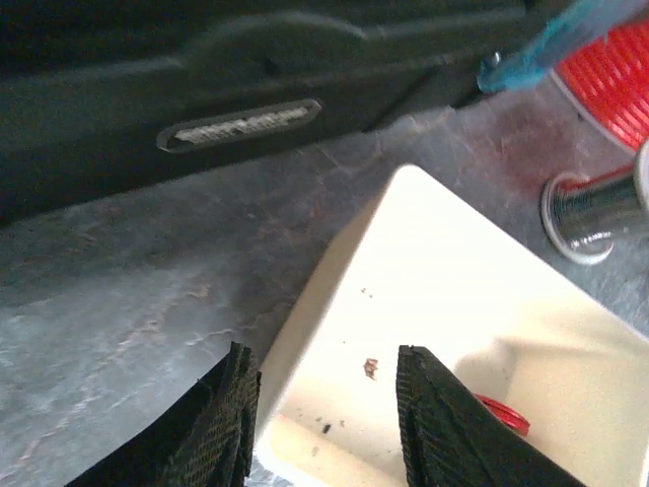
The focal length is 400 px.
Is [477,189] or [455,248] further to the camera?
[477,189]

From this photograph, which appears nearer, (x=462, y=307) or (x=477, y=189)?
(x=462, y=307)

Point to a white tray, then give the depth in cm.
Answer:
(455, 274), 20.0 cm

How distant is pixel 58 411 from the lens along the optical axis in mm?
153

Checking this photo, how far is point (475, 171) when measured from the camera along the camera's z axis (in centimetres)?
24.9

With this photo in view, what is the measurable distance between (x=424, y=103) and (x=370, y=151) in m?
0.04

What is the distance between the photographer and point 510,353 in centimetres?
22.6

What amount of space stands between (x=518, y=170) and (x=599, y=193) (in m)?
0.05

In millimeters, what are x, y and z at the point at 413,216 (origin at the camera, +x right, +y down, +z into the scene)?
(35, -13, 169)

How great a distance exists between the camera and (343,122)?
0.630ft

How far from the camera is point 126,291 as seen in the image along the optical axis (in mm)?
170

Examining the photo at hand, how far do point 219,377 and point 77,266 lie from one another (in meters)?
0.12

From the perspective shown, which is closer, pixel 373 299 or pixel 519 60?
pixel 519 60

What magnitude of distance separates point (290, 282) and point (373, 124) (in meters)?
0.10

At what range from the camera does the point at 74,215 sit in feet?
0.56

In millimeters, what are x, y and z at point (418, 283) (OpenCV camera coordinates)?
(47, 19, 214)

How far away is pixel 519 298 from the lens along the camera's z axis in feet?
0.63

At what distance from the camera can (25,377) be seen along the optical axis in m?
0.15
